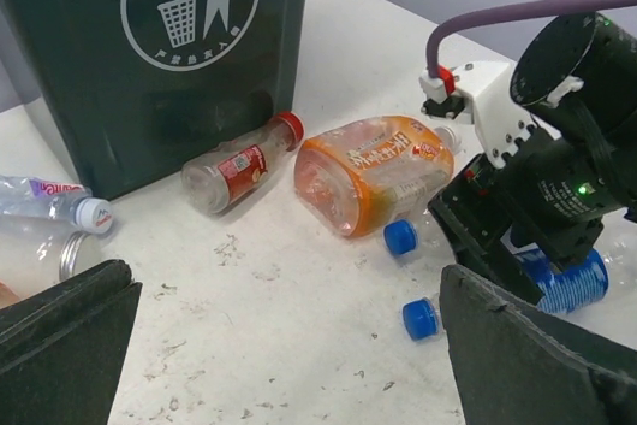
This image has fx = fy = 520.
How wide is the bottle near (225, 171) from the gripper's point of view (inches)? Roughly is fine. 2 inches
When you look at this photo, can you tell me which of the two, the bottle near (225, 171) or the red cap near (285, 117), is positioned farther away from the camera that took it? The red cap
Please compute the straight-line distance between the red cap near (285, 117) and the bottle near (225, 171). (Unit: inches) Roughly is fine. 5 inches
